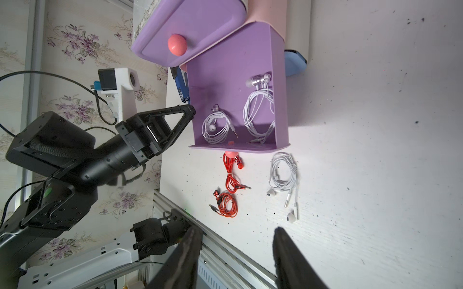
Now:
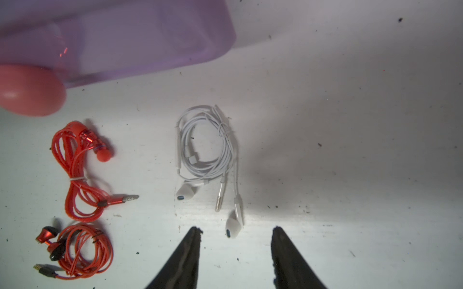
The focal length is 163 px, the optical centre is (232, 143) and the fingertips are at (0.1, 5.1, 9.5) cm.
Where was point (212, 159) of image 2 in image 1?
[285, 180]
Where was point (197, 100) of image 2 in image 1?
[282, 149]
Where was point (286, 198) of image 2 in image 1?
[323, 213]
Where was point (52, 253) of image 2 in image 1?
[217, 201]
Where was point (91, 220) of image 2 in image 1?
[231, 192]
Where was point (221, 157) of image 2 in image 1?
[290, 180]
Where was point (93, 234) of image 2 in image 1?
[231, 199]
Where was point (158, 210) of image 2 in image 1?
[258, 197]
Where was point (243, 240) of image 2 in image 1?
[296, 227]
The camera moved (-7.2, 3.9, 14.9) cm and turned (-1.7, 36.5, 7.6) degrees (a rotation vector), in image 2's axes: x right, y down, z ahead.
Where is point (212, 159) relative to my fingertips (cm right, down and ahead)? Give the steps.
Same point in image 1: (285, 180)
Lens distortion: small
Without the rotation = (285, 180) rotated by (1.7, -36.5, -7.6) degrees = (182, 174)
Shift in x = 182 - 212 = -30 px
Pixels from centre = 182 - 232 = -50 px
Depth = (focal length * move right - pixels from centre * move ahead) / shift = (163 * (-7.2) - (-50) * 14.9) / (-30) = (-1173.6 - (-745)) / (-30) = -428.6 / (-30) = 14.3 cm
Right of the camera = (x - centre x) * depth / focal length = (212 - 232) * 14.3 / 163 = -1.8 cm
Down from the camera = (y - centre y) * depth / focal length = (159 - 143) * 14.3 / 163 = 1.4 cm
From the fingertips = (right, down, depth) - fingertips = (-1.8, 1.4, 14.3) - (0.1, 5.1, 9.5) = (-1.9, -3.7, 4.8) cm
If I closed now, would that point be between the fingertips? no
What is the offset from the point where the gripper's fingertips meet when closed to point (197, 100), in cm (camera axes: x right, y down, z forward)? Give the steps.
Same point in image 1: (282, 149)
Lens distortion: small
Without the rotation = (282, 149) rotated by (1.7, -36.5, -7.6) degrees = (175, 144)
Shift in y = 144 - 100 = 44 px
Pixels from centre = 144 - 143 = 1 px
Depth = (focal length * move down - pixels from centre * move ahead) / shift = (163 * 3.9 - 1 * 14.9) / 44 = (635.7 - 14.9) / 44 = 620.8 / 44 = 14.1 cm
Right of the camera ≈ -3.0 cm
Down from the camera ≈ -3.5 cm
From the fingertips = (right, down, depth) - fingertips = (-3.0, -3.5, 14.1) - (0.1, 5.1, 9.5) = (-3.1, -8.6, 4.6) cm
If I closed now, would that point be between the fingertips? no
